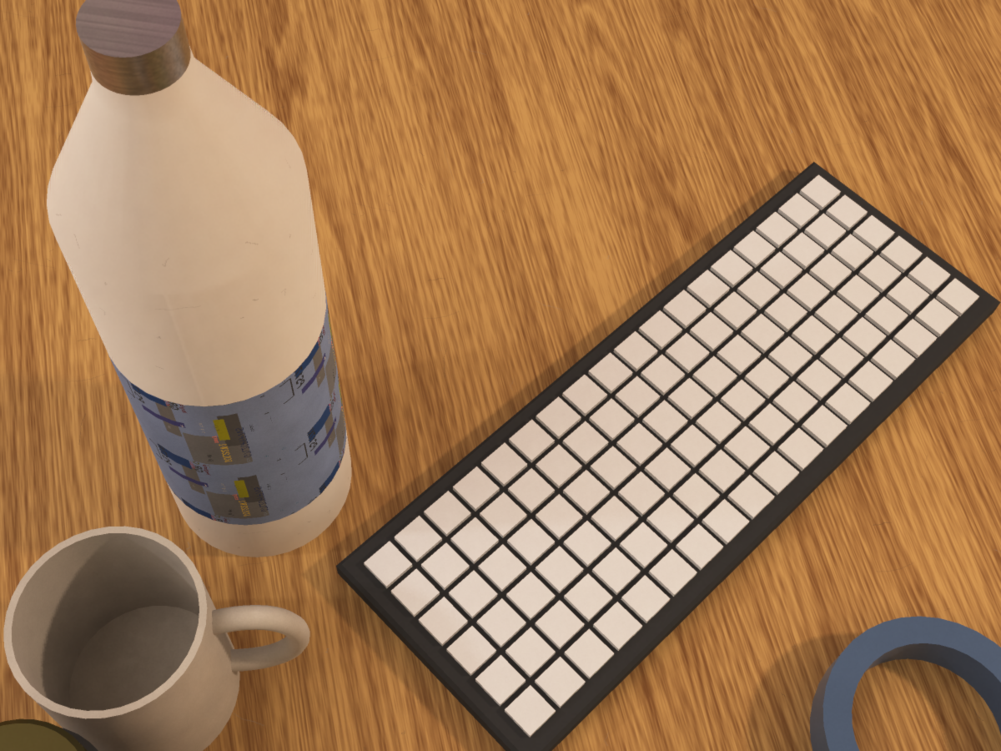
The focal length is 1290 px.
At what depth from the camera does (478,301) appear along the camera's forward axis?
69.8cm

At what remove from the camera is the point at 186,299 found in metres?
0.424

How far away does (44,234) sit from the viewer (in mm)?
710

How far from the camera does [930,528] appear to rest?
0.642 meters

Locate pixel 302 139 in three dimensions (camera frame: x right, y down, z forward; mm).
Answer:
(-115, -137, 749)

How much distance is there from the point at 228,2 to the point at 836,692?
0.540 meters

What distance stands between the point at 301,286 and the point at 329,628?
0.208m

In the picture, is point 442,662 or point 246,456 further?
point 442,662

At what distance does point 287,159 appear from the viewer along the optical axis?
435 mm

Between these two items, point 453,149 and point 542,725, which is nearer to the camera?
point 542,725

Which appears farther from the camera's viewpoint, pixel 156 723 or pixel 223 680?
pixel 223 680

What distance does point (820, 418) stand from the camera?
65.1cm

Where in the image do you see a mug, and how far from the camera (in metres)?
(132,639), 0.596 metres

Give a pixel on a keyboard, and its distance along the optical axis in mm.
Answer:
(662, 459), 637 mm

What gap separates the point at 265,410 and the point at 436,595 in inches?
5.71

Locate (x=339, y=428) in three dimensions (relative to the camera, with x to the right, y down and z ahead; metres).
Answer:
(-0.073, 0.024, 0.583)

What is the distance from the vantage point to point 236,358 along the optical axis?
0.463 meters

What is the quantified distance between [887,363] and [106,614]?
406 mm

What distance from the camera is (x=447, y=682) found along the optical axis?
1.913 ft
